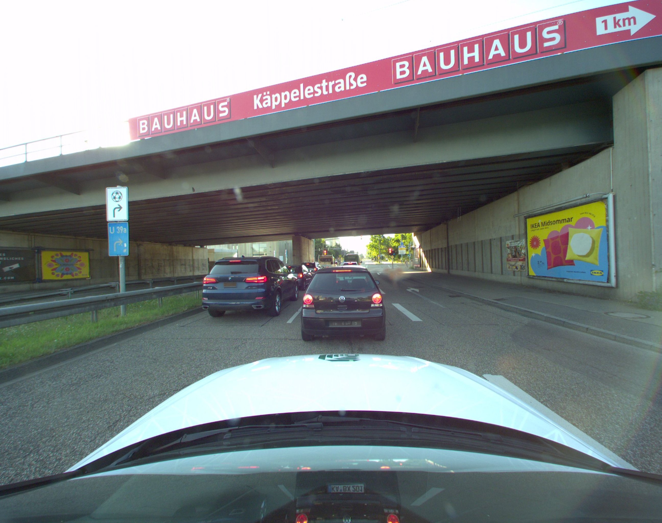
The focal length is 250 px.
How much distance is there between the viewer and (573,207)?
862 cm

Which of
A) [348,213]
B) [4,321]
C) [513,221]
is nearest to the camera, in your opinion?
[4,321]

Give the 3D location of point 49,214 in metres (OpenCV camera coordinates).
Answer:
(-17.28, -2.73, 14.98)

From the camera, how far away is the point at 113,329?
5143 mm

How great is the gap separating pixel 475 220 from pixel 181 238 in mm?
32229

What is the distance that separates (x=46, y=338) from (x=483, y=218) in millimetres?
18351

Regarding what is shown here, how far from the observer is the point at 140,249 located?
30387 millimetres

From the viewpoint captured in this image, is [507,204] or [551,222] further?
[507,204]

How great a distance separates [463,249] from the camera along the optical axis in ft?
60.4

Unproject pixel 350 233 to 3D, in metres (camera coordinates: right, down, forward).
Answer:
(1.97, -3.45, 32.62)

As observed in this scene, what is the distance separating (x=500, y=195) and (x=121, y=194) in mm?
17464

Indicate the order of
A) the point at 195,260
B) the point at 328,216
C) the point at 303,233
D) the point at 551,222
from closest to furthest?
1. the point at 551,222
2. the point at 328,216
3. the point at 303,233
4. the point at 195,260

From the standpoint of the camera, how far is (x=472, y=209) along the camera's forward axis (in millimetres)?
18349

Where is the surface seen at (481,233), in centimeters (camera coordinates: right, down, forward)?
(915, -166, 1555)

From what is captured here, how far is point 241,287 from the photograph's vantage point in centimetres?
639

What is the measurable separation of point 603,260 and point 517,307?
3.18m

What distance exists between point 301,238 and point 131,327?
25645 mm

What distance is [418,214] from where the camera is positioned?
2041cm

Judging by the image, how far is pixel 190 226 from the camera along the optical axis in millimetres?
21909

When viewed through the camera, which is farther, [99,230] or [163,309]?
[99,230]

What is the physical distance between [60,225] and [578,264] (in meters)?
30.8

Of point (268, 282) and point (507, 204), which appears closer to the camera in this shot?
point (268, 282)

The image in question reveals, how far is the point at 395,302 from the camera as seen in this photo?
930cm
